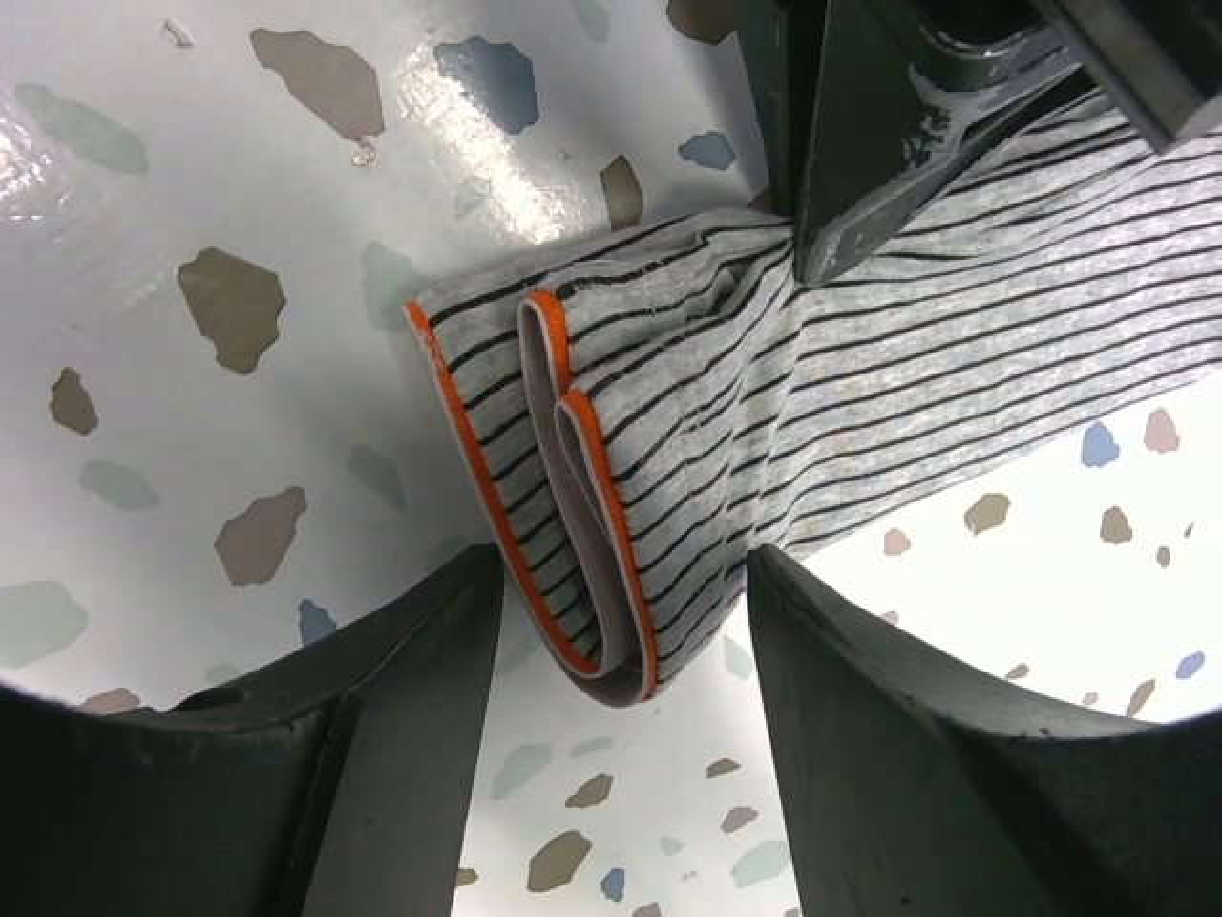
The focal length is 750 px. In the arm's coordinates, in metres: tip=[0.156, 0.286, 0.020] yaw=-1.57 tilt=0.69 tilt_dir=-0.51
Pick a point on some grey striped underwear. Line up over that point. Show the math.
Grey striped underwear: at (669, 409)
Spot straight below the gripper: (619, 560)
Gap right in the image ~ 0.001 m
Gap up in the image ~ 0.034 m
Image right, in the arm's axes = (cos(yaw), sin(yaw)) = (cos(-1.57), sin(-1.57)) = (0.001, -1.000)
Image up, in the arm's axes = (-sin(yaw), cos(yaw)) = (1.000, 0.001)
Move = gap right * image right + gap up * image up = 0.001 * (0.001, -1.000) + 0.034 * (1.000, 0.001) = (0.034, -0.001) m
Goal = tip + move = (0.156, 0.286) + (0.034, -0.001) = (0.190, 0.285) m
Distance to move = sqrt(0.034**2 + (-0.001)**2) = 0.034 m
Lined up already (within 0.02 m)? 0.034 >= 0.02, so no
